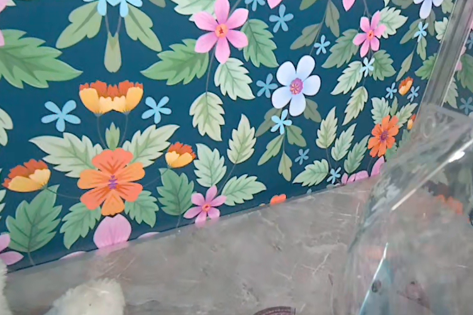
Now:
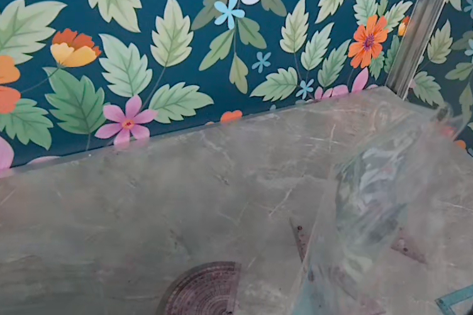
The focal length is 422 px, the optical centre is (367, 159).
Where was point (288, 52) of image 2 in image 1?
[321, 148]
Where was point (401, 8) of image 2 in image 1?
[409, 108]
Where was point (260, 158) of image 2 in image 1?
[303, 230]
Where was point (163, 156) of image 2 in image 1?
[233, 230]
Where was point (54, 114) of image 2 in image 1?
[160, 201]
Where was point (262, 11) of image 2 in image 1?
[304, 119]
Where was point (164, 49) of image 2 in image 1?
[236, 151]
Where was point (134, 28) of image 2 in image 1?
[218, 138]
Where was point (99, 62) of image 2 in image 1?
[193, 163]
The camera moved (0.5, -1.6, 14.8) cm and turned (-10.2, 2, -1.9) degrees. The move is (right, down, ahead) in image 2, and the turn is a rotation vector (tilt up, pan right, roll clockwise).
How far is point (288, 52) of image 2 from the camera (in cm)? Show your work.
Match in image 1: (321, 148)
Lens distortion: small, but non-square pixels can throw off triangulation
Estimated depth ≈ 57.1 cm
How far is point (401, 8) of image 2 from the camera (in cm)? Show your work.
Match in image 1: (409, 108)
Lens distortion: small, but non-square pixels can throw off triangulation
Estimated depth ≈ 69.5 cm
